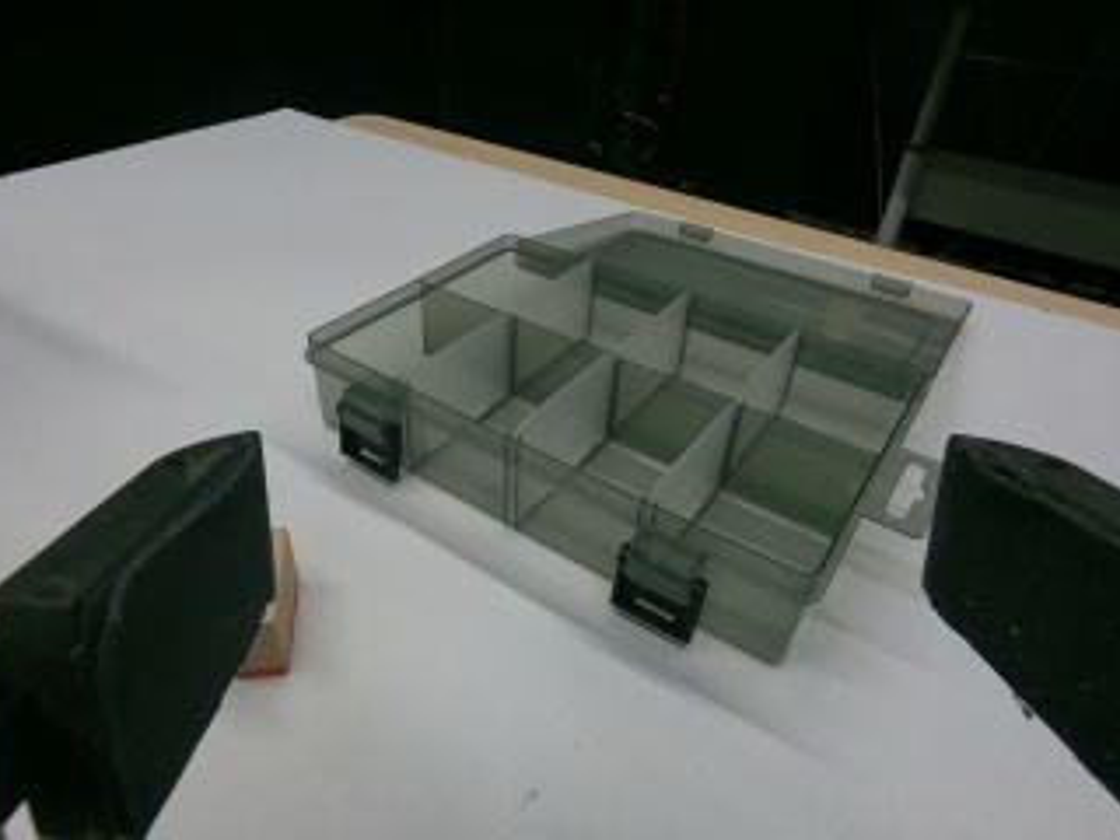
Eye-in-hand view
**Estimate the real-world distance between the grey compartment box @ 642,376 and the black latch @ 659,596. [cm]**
roughly 8.7cm

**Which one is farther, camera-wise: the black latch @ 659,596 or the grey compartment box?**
the grey compartment box

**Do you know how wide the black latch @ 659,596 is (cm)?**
roughly 2.6cm

